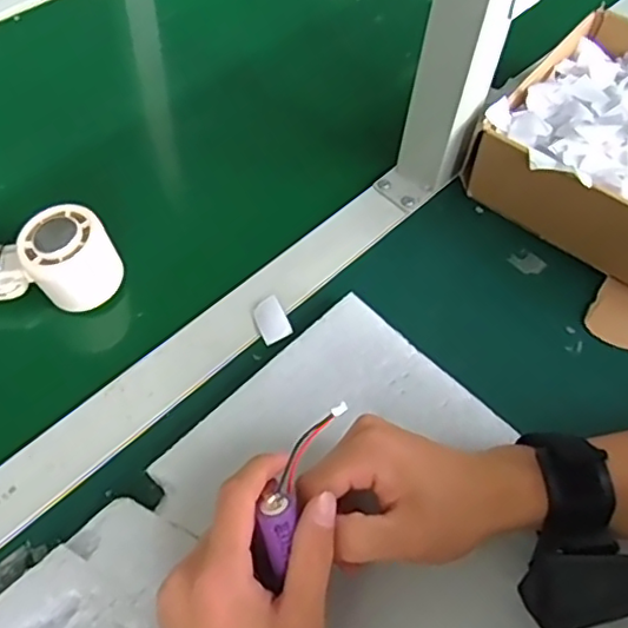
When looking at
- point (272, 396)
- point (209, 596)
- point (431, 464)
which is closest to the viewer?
point (209, 596)

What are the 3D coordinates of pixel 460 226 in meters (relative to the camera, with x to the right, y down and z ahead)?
(0.115, -0.070, 0.526)

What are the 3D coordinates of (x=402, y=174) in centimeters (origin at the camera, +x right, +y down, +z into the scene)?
(7.2, -11.5, 54.0)

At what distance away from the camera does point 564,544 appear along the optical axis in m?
0.36

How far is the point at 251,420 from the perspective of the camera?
0.42 m

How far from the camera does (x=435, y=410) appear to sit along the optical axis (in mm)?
433

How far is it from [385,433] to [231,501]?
8.7 centimetres

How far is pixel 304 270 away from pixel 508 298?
0.490ft

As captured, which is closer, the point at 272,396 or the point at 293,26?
the point at 272,396

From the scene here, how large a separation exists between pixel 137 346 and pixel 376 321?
390 mm

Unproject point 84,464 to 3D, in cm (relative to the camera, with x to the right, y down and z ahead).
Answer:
(-13.9, 8.9, 41.8)

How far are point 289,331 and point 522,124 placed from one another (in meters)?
0.23

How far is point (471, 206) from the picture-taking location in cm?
53.5

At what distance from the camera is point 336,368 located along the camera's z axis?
1.451 ft

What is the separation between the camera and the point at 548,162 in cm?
46.0

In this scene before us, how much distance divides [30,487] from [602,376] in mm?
371

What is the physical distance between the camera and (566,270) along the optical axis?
20.01 inches

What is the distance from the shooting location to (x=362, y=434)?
351mm

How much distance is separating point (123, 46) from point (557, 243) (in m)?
0.52

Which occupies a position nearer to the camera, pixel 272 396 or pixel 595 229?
pixel 272 396

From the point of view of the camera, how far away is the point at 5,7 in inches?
24.73

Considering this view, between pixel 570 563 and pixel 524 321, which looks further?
pixel 524 321

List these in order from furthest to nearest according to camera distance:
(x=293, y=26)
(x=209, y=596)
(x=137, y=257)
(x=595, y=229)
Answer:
(x=137, y=257) → (x=293, y=26) → (x=595, y=229) → (x=209, y=596)
